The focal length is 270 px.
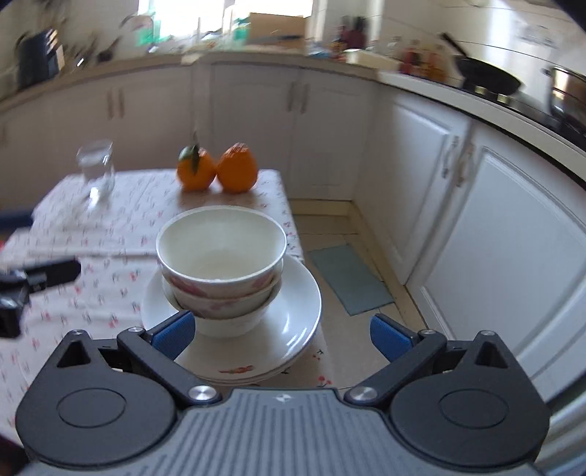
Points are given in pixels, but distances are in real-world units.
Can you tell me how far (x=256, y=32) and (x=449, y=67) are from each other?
1099 mm

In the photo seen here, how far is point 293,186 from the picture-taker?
1373mm

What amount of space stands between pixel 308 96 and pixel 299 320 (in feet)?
3.659

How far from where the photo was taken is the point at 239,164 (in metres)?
0.475

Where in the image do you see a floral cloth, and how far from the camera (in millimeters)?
(109,219), 410 millimeters

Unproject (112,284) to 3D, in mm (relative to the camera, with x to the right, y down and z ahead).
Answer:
(-224, 43, 306)

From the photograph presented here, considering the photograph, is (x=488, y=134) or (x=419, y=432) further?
(x=488, y=134)

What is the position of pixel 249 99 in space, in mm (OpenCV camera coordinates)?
(-149, -665, 1052)

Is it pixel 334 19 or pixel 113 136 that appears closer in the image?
pixel 113 136

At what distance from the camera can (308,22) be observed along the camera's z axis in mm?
1179

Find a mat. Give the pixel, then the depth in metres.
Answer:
(348,278), 1.153 metres

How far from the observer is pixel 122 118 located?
38.87 inches

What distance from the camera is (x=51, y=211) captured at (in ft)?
1.340

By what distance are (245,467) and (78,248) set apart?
0.446 m

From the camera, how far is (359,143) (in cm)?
125.0

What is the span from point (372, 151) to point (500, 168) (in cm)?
75.8

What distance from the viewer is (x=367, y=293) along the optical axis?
1094mm

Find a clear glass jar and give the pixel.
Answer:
(97, 171)

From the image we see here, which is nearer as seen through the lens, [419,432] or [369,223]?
[419,432]

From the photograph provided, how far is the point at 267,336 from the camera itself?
250 millimetres
